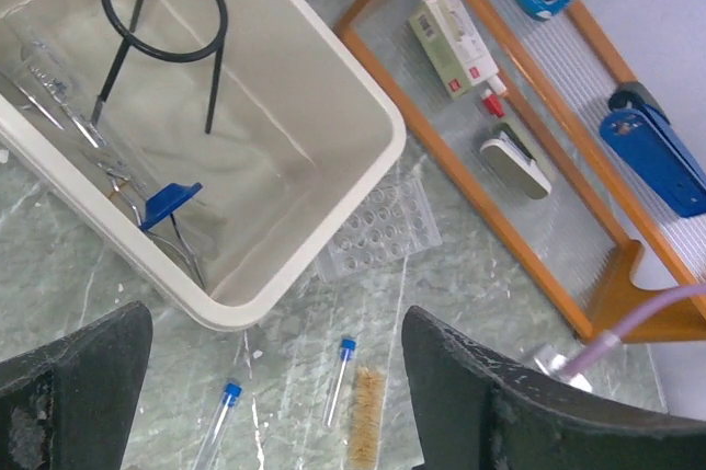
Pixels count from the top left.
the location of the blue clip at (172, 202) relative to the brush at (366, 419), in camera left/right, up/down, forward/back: 15.5 cm left, 19.4 cm up and 11.3 cm back
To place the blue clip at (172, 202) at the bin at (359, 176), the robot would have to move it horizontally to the right in the image.
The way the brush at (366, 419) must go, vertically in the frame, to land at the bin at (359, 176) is up.
